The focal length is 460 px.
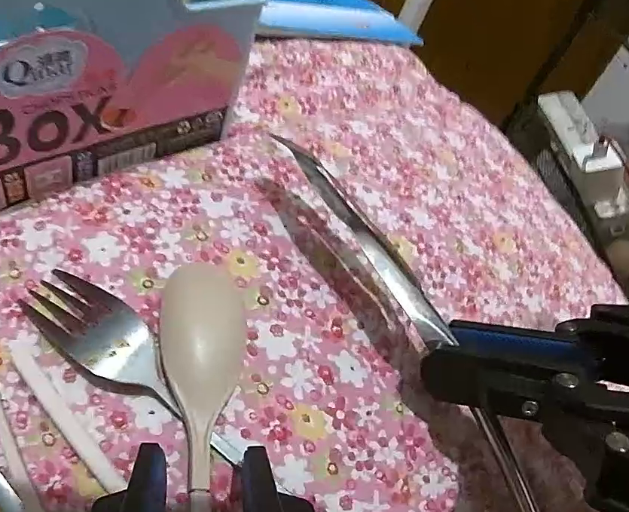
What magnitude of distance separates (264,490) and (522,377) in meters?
0.083

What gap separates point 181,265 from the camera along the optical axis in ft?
0.515

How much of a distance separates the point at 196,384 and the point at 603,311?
0.499 ft

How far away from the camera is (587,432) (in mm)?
96

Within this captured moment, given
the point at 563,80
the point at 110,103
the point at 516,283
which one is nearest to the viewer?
the point at 110,103

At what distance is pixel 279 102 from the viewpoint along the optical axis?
0.842ft

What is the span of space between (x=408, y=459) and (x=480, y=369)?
0.133 ft

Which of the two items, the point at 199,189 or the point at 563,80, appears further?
the point at 563,80

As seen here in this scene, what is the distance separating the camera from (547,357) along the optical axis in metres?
0.127

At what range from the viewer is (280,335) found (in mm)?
153

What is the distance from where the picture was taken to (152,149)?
0.184m

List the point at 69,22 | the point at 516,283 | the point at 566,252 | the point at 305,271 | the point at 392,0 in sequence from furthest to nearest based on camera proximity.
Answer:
the point at 392,0, the point at 566,252, the point at 516,283, the point at 305,271, the point at 69,22

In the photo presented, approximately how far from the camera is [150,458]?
98 millimetres

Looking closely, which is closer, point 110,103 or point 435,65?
point 110,103

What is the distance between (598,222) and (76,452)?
47.6cm

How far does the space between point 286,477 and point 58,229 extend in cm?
11.7

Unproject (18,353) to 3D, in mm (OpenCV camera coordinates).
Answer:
(-88, 27, 116)

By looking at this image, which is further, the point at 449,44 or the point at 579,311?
the point at 449,44

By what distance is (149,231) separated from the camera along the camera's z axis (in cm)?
16.1

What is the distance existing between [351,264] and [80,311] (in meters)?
0.103

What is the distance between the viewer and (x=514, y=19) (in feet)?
3.183

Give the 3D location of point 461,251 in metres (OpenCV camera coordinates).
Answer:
(0.069, -0.004, 0.211)

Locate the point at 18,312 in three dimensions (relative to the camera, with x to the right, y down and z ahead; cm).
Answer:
(-9.5, 1.6, 12.7)
